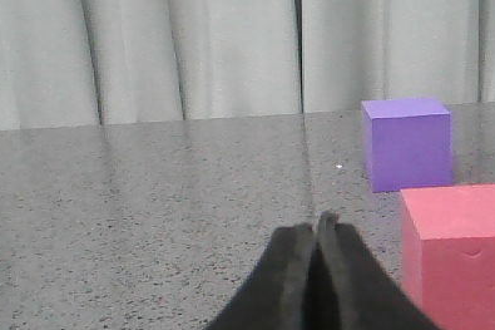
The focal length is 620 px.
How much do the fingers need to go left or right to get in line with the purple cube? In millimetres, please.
Right by 75 millimetres

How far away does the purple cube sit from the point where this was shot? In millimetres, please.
465 millimetres

